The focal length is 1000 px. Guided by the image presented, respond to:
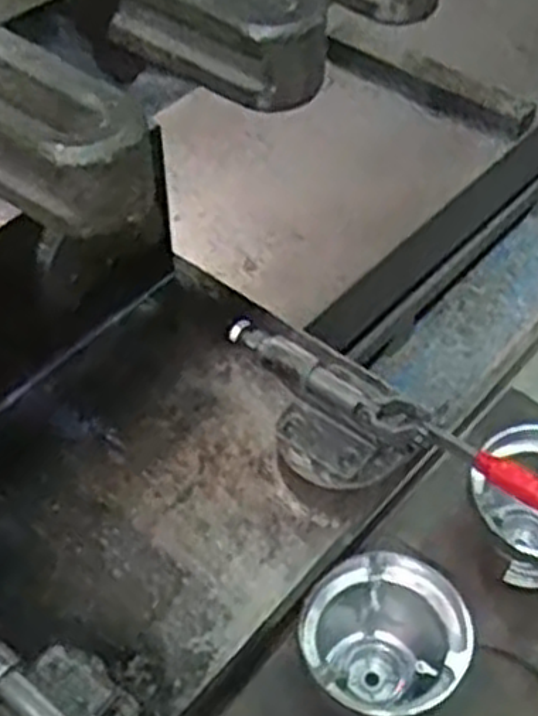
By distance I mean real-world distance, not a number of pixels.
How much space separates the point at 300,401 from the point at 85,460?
0.413 feet

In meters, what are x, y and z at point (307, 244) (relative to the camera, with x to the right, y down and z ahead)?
(0.029, -0.084, 0.741)

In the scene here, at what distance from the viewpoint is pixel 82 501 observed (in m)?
0.537

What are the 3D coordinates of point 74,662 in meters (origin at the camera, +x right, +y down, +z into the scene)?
(-0.084, 0.132, 0.435)

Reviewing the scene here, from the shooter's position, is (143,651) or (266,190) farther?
(266,190)

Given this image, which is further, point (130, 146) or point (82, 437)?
point (82, 437)

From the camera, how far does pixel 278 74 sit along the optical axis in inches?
10.99

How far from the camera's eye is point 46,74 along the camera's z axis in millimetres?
258

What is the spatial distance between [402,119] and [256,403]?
37.3cm

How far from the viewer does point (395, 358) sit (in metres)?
0.857

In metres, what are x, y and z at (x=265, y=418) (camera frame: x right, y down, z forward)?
(-0.002, 0.035, 0.571)

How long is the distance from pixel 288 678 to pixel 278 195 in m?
0.365

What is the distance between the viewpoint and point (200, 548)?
519mm

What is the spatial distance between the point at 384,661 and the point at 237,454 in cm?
16.1

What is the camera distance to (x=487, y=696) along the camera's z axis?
1.952 feet

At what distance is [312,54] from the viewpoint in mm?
281

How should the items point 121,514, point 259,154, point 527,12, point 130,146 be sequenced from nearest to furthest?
point 130,146
point 121,514
point 259,154
point 527,12

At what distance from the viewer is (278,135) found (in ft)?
2.673

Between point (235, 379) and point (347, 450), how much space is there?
10.6 centimetres

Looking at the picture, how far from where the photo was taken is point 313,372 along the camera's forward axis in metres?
0.508

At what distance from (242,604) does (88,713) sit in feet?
0.346

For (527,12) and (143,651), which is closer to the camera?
(143,651)

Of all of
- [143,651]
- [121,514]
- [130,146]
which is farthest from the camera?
[121,514]
